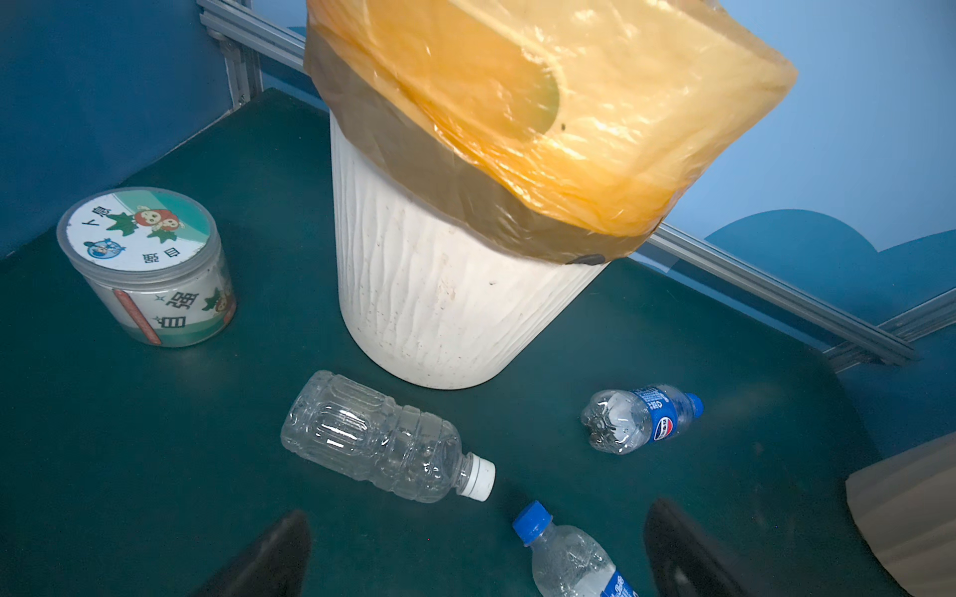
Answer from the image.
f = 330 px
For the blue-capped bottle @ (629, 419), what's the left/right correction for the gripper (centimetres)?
15.5 centimeters right, approximately.
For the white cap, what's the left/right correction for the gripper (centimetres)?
0.6 centimeters right, approximately.
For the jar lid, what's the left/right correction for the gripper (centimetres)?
22.3 centimeters left, approximately.
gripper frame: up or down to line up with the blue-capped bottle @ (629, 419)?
Move down.
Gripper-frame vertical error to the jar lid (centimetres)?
Offset is 3.9 centimeters up.
